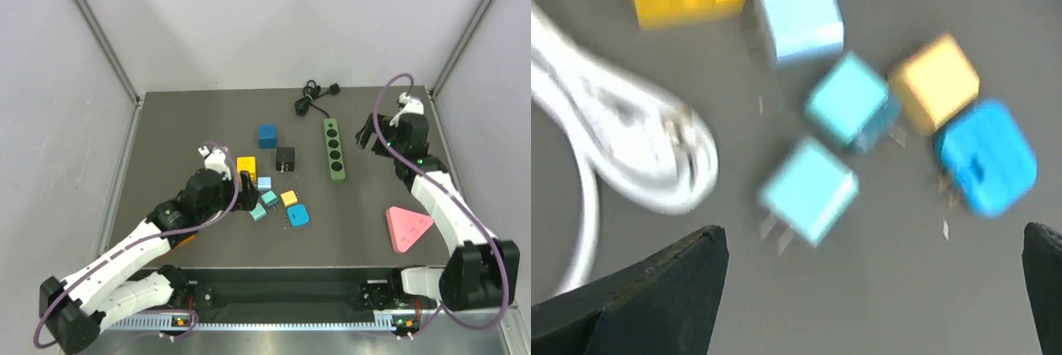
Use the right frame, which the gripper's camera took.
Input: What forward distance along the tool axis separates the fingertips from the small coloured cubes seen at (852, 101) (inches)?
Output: around 5.6 inches
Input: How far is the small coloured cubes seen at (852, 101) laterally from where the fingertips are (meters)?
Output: 0.012 meters left
